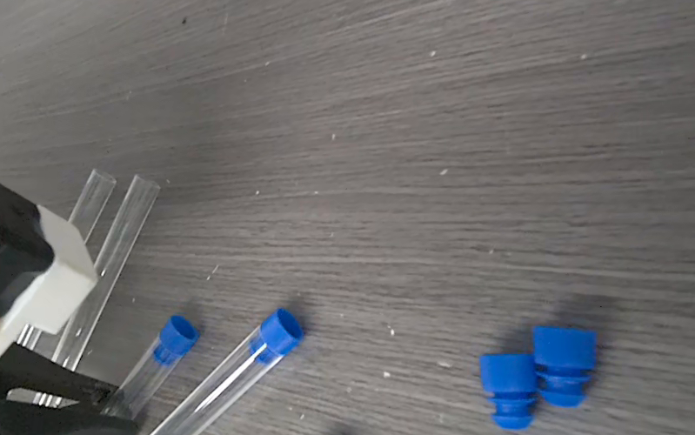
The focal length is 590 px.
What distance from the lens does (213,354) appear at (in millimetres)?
270

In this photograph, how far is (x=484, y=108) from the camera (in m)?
0.230

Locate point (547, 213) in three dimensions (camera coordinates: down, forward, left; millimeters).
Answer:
(-1, 208, -64)

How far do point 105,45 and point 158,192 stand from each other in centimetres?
14.0

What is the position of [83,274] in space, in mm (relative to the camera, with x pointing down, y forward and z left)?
(19, 192, 93)

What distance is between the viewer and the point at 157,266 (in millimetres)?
306

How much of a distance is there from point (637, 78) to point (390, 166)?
88 millimetres

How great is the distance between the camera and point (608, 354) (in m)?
0.188

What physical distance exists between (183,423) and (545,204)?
181mm

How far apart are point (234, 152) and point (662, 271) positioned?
0.632ft

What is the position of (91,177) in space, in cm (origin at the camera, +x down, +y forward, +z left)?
(-2.4, 35.4, 16.6)

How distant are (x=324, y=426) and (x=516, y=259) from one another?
0.094 meters

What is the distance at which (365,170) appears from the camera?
252 millimetres

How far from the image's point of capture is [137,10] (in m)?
0.384

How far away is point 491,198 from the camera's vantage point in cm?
22.0

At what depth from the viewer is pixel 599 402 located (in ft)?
0.609

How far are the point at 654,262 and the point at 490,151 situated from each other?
0.063m

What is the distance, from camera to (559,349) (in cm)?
17.9
